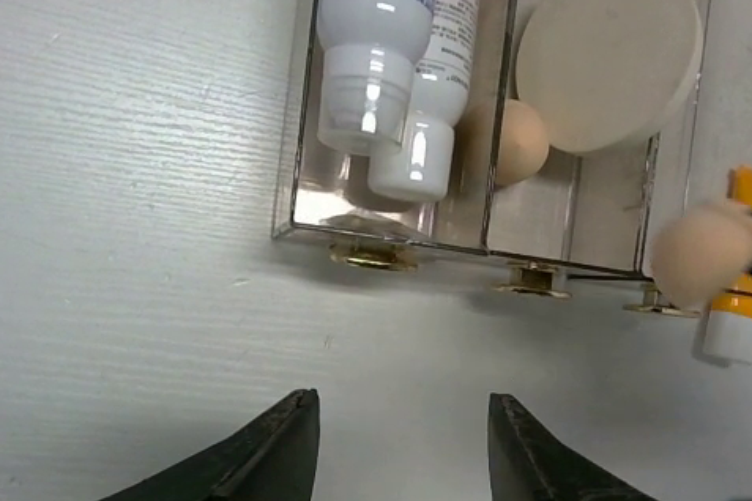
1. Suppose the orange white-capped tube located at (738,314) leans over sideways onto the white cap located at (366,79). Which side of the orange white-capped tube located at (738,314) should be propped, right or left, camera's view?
left
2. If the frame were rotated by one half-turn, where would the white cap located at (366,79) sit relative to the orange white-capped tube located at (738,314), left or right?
right
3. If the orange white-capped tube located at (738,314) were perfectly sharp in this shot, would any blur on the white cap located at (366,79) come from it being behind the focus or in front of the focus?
in front of the focus
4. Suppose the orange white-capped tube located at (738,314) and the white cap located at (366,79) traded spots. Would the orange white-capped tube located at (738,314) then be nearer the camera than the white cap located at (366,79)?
yes
